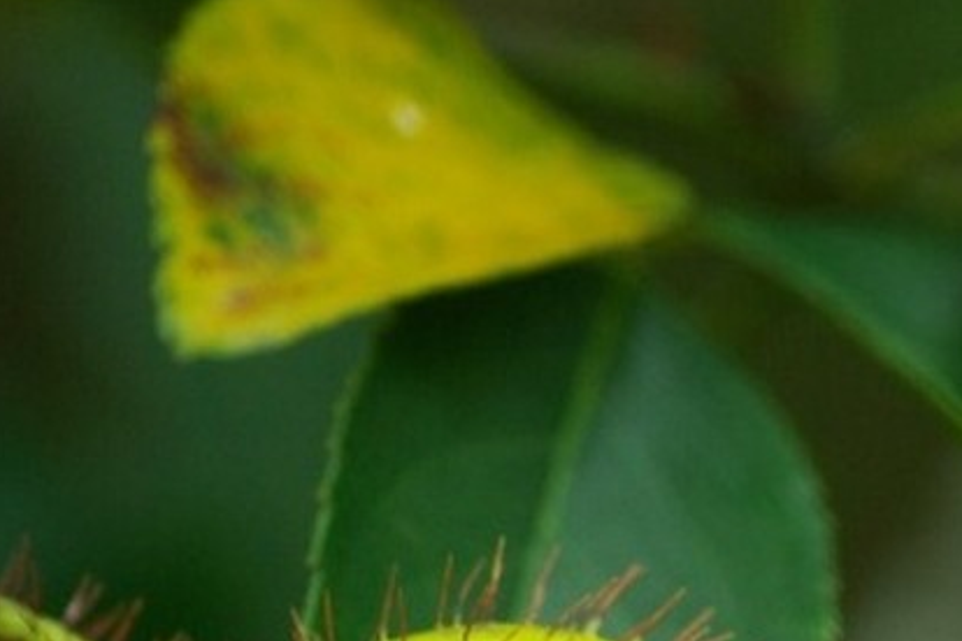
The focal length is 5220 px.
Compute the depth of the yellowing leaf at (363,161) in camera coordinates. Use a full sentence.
The distance between the lens and the yellowing leaf at (363,161) is 26.6 centimetres.
